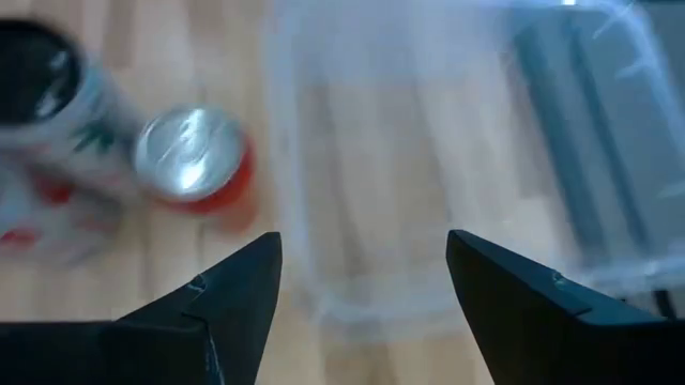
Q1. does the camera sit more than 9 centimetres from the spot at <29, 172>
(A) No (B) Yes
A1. B

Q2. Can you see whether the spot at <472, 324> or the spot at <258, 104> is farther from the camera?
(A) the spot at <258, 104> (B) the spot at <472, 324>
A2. A

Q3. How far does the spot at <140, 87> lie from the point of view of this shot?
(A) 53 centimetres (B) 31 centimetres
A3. B

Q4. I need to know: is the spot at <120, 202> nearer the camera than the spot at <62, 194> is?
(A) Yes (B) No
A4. B

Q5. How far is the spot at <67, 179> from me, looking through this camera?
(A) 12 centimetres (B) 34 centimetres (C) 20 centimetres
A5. C

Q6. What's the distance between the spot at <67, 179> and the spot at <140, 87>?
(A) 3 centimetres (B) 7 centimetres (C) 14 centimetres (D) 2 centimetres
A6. C

